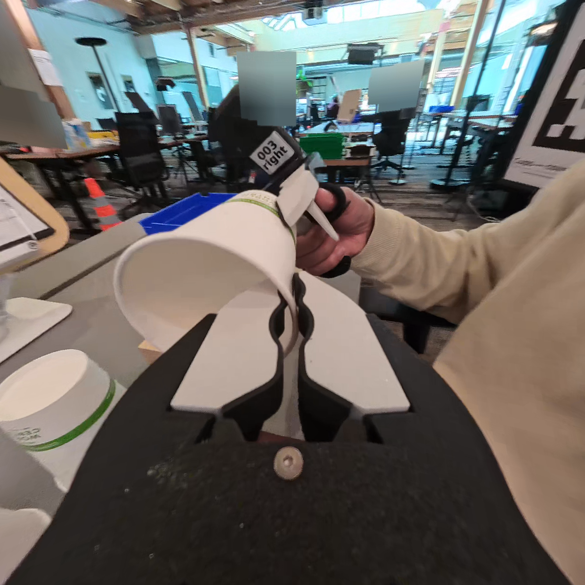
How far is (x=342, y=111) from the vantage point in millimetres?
2266

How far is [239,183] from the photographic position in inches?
90.61

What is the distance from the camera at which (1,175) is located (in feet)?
1.183

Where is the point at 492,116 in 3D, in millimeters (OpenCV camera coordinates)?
(2335, -2061, 2870)

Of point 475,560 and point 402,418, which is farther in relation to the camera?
point 402,418

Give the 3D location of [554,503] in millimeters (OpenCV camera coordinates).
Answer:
(205, 165, 192)

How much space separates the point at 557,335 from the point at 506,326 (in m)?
0.046

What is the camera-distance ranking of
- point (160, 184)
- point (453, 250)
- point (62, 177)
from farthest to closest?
point (160, 184) → point (62, 177) → point (453, 250)

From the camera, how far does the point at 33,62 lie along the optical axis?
3.826 metres

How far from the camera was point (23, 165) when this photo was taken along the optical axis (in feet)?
12.481

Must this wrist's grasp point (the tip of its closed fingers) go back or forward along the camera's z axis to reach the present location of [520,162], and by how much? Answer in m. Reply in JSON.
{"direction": "forward", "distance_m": 0.372}

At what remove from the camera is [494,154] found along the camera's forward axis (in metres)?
2.745

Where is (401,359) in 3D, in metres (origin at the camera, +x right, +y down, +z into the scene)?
(0.034, 0.021, 0.076)

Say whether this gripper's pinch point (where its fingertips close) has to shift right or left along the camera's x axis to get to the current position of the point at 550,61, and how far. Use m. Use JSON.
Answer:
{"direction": "right", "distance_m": 0.458}

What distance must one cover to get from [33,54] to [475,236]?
6558mm

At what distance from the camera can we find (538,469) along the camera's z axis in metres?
0.208

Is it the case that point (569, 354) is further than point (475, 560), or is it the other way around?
point (569, 354)

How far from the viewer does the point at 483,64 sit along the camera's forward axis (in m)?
3.042

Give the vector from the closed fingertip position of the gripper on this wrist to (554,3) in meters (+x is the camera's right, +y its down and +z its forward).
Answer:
(3.898, -4.287, 3.509)

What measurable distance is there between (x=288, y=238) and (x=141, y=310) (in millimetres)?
89

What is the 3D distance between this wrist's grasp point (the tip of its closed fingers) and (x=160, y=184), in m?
4.062

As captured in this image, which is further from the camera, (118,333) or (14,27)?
(14,27)

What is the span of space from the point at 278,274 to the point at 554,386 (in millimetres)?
281

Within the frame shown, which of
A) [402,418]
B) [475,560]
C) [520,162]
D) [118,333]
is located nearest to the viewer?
[475,560]

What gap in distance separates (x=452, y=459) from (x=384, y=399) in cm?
1.8

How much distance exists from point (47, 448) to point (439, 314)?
48.8 cm

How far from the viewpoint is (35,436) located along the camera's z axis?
0.179m
